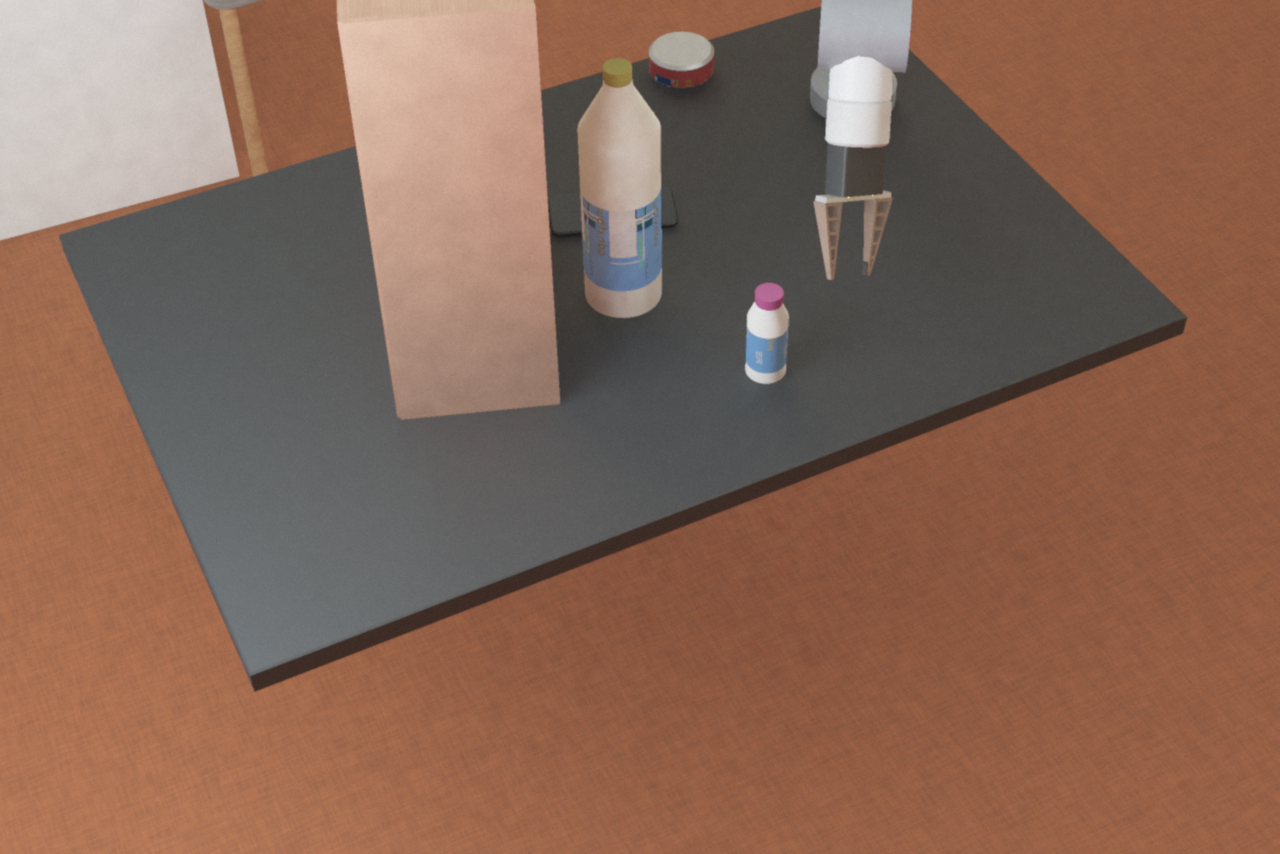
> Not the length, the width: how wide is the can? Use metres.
About 0.08 m across.
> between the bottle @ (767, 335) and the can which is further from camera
The can is farther.
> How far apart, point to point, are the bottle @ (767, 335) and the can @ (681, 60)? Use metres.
0.56 m
